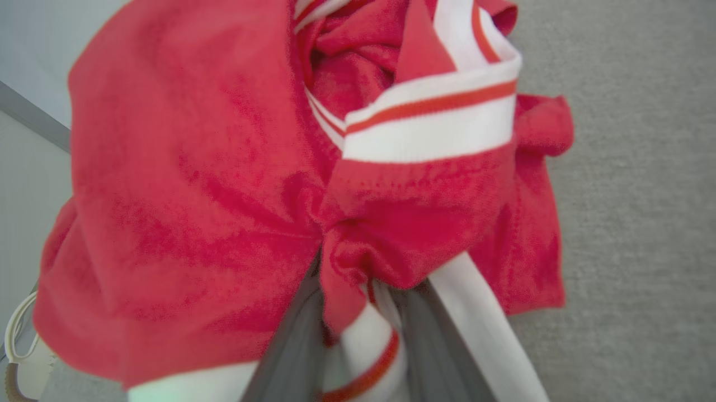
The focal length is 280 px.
What's the z-distance of the spot at pixel (209, 33) from the camera?
I'd say 11.4 centimeters.
